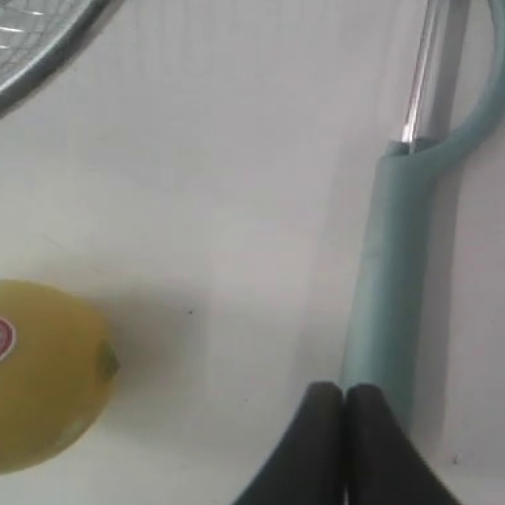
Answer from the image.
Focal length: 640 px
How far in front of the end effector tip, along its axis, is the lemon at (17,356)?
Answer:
5.1 cm
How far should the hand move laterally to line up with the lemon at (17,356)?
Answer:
8.3 cm left
